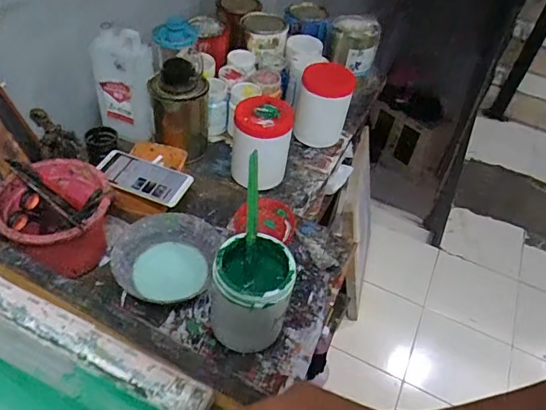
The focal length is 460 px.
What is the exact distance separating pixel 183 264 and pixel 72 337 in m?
0.278

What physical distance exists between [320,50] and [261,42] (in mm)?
129

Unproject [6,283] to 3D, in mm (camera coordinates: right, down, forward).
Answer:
(-260, 76, 430)

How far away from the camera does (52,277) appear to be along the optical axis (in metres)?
0.488

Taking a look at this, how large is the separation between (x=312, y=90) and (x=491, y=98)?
64.66 inches

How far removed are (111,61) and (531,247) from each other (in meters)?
1.718

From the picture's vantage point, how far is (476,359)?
1.675m

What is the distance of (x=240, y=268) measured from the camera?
58.5 cm

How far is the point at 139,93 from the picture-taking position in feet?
2.606

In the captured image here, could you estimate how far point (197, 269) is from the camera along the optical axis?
0.667m

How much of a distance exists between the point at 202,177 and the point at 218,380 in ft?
1.558

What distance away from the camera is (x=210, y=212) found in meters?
0.780

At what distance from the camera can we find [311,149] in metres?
0.929

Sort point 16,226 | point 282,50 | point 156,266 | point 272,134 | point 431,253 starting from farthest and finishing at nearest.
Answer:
point 431,253 > point 282,50 > point 272,134 > point 156,266 > point 16,226

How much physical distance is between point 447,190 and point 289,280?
6.233 feet

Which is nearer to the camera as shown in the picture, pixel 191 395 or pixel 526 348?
pixel 191 395

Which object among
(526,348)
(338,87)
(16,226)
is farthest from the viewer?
(526,348)

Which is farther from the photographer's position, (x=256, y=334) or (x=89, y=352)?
(x=256, y=334)

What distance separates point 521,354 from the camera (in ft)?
5.223

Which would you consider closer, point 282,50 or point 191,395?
point 191,395

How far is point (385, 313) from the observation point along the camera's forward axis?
168.1 cm

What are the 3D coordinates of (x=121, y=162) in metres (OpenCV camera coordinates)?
(-0.257, -0.072, 0.762)

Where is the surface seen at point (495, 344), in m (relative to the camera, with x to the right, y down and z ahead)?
(0.762, 0.480, 1.614)
